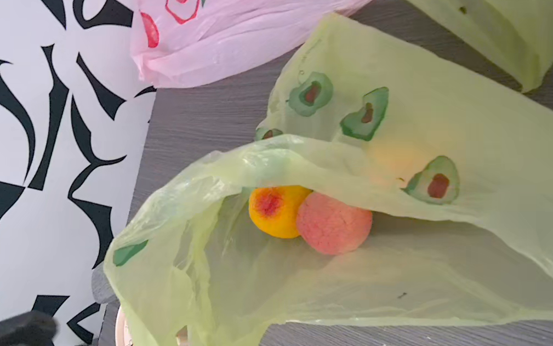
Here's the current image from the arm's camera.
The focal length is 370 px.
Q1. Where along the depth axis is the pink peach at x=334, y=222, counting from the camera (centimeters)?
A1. roughly 30.5 cm

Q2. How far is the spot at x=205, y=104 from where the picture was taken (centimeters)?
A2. roughly 54.4 cm

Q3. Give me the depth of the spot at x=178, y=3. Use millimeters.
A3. roughly 553 mm

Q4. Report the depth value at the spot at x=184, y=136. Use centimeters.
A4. roughly 55.5 cm

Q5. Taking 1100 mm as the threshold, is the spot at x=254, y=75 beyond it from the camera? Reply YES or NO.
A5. NO

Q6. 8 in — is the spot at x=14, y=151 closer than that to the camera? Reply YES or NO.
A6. NO

